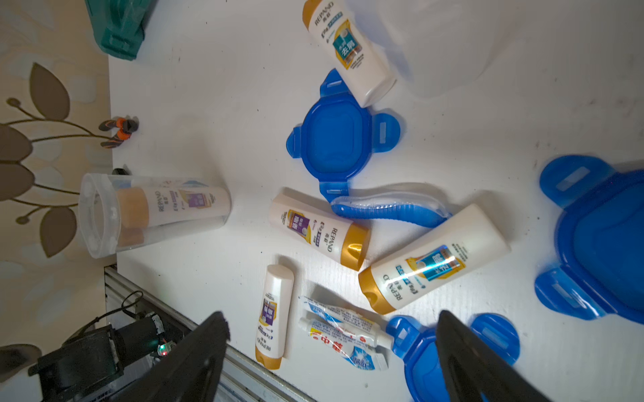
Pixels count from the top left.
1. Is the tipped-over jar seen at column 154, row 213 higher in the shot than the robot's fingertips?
yes
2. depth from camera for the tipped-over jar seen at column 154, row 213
25.1 centimeters
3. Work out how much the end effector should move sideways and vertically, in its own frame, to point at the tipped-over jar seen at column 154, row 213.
19.5 centimeters left / 4.0 centimeters down
